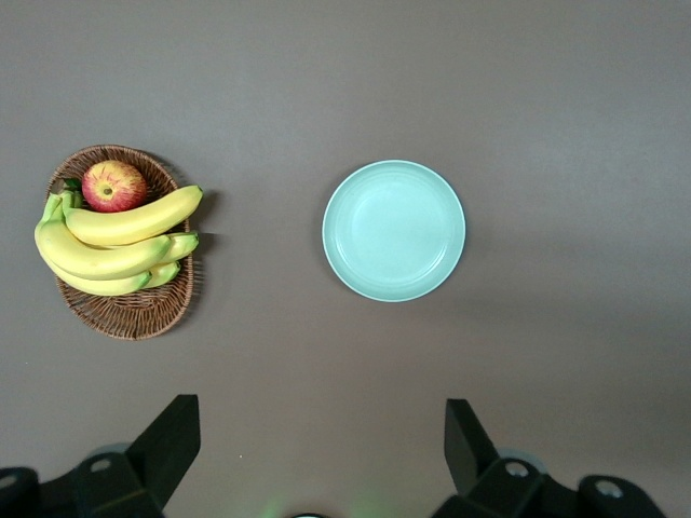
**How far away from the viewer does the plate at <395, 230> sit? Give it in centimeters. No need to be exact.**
60 centimeters

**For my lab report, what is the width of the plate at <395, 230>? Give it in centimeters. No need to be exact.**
20 centimeters

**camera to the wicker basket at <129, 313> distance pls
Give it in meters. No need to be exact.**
0.63 meters

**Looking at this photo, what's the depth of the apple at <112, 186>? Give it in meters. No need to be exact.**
0.53 meters

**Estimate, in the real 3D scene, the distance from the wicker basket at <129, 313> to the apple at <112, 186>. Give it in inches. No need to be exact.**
8 inches

